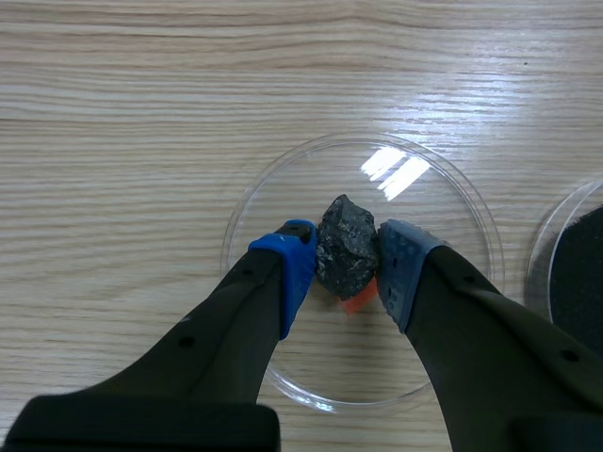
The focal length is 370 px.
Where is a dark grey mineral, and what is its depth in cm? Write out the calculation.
Location: (343, 235)
Opposite edges: (317, 247), (376, 247)
Size in the image = 376 - 317 = 59 px
Physical size: about 2.1 cm
Depth = focal length * physical size / size in the image = 370 * 2.1 / 59 = 13.2 cm
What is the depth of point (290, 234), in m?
0.122
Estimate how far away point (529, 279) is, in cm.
12.9
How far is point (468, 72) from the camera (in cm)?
13.7
